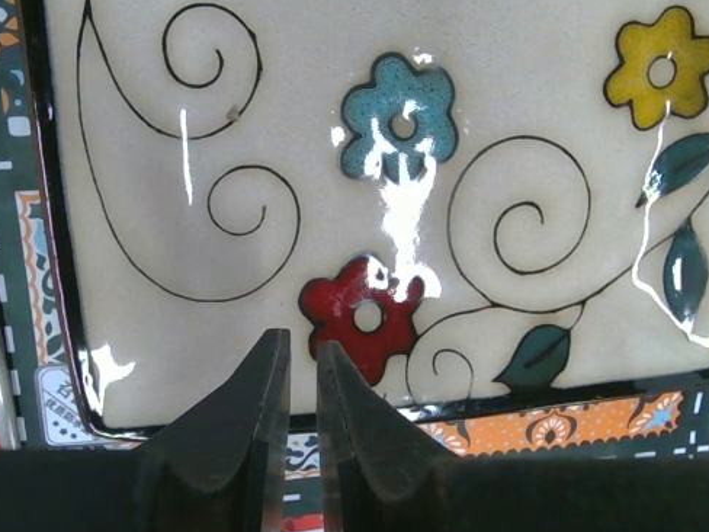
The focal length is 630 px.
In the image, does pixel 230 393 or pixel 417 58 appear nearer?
pixel 230 393

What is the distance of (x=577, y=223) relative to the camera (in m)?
0.199

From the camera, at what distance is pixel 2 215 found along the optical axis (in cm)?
16.7

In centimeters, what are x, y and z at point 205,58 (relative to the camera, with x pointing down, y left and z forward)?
(-5.4, 3.9, 16.1)

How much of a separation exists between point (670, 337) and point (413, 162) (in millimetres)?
106

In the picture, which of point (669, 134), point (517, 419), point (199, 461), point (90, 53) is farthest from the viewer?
point (517, 419)

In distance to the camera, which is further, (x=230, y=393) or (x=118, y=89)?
(x=118, y=89)

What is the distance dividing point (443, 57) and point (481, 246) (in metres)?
0.056

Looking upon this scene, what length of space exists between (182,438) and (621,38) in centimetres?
16.8

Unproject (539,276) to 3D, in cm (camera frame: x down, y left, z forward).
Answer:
(0.3, -5.7, 20.1)

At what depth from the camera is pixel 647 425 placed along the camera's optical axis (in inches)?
9.49

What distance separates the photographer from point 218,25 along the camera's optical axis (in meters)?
0.159

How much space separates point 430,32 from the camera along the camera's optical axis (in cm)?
17.4

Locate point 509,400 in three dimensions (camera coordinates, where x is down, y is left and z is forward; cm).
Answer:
(4.3, -4.8, 20.2)

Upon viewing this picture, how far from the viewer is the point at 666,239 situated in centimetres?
20.6

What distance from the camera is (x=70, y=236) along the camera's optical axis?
16.5 cm

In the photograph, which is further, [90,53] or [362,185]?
[362,185]

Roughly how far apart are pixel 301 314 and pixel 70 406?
7.8 centimetres

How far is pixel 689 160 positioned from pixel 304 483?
0.160 meters

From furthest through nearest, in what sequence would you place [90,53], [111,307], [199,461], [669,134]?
[669,134], [111,307], [90,53], [199,461]

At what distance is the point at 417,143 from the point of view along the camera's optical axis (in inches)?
7.14

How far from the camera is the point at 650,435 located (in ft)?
0.795

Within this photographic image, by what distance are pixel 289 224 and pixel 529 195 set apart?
0.073 meters
